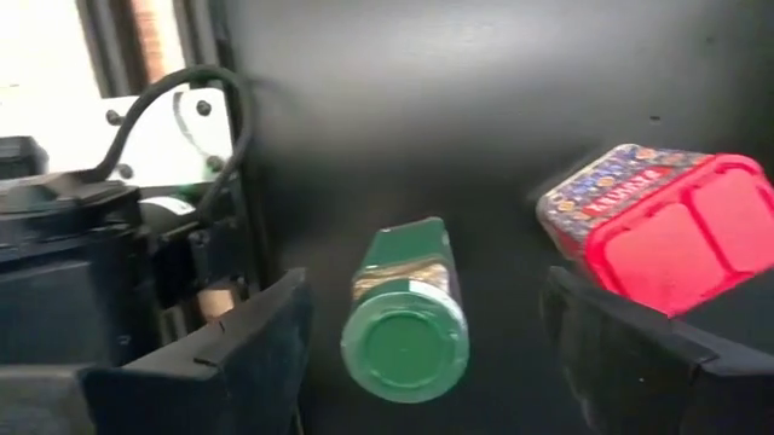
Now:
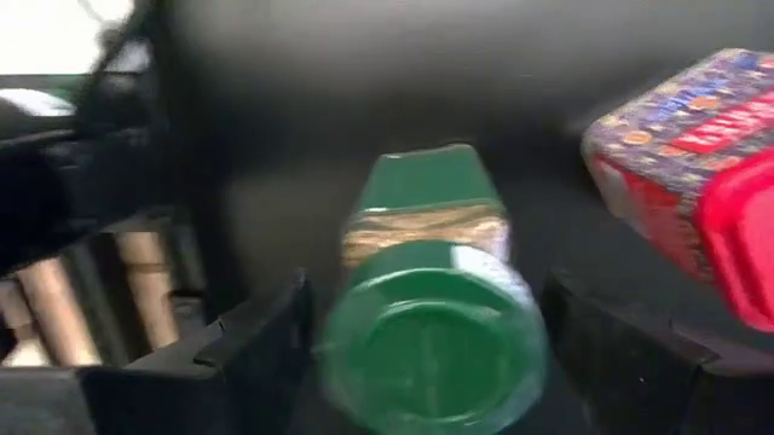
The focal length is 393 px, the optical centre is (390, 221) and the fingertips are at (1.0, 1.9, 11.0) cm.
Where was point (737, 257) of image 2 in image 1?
[611, 279]
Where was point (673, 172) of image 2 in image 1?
[577, 229]
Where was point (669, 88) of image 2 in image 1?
[587, 171]
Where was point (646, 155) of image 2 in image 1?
[568, 218]
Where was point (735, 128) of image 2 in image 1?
[614, 200]
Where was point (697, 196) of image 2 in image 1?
[585, 243]
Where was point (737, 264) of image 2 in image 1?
[612, 282]
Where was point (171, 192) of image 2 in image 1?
[245, 260]
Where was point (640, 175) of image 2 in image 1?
[563, 232]
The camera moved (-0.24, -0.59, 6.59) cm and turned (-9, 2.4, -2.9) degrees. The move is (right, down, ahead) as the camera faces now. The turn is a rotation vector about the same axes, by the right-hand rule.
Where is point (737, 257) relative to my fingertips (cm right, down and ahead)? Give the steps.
Match in image 1: (611, 279)
Lens distortion: small
Without the rotation = (611, 279) rotated by (9, -2.4, 2.9) degrees = (586, 227)
Shift in x = 586 - 737 = -151 px
Pixels from centre = 586 - 390 = 196 px
Depth = (focal length * move right - pixels from centre * move ahead) / shift = (393 * (-0.24) - 196 * 6.59) / (-151) = (-94.32 - 1291.64) / (-151) = -1385.96 / (-151) = 9.2 cm
Right of the camera = (x - centre x) * depth / focal length = (737 - 390) * 9.2 / 393 = 8.1 cm
Down from the camera = (y - centre y) * depth / focal length = (257 - 221) * 9.2 / 393 = 0.8 cm
From the fingertips = (right, down, depth) - fingertips = (8.1, 0.8, 9.2) - (1.0, 1.9, 11.0) = (7.1, -1.1, -1.8) cm
Between the fingers? no
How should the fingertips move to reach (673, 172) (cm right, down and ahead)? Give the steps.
Match in image 1: (577, 229)
Lens distortion: small
Without the rotation = (577, 229) rotated by (9, -2.4, 2.9) degrees = (559, 176)
Shift in x = 559 - 673 = -114 px
Pixels from centre = 559 - 390 = 169 px
Depth = (focal length * move right - pixels from centre * move ahead) / shift = (393 * (-0.24) - 169 * 6.59) / (-114) = (-94.32 - 1113.71) / (-114) = -1208.03 / (-114) = 10.6 cm
Right of the camera = (x - centre x) * depth / focal length = (673 - 390) * 10.6 / 393 = 7.6 cm
Down from the camera = (y - centre y) * depth / focal length = (172 - 221) * 10.6 / 393 = -1.3 cm
From the fingertips = (right, down, depth) - fingertips = (7.6, -1.3, 10.6) - (1.0, 1.9, 11.0) = (6.6, -3.2, -0.4) cm
Between the fingers? no
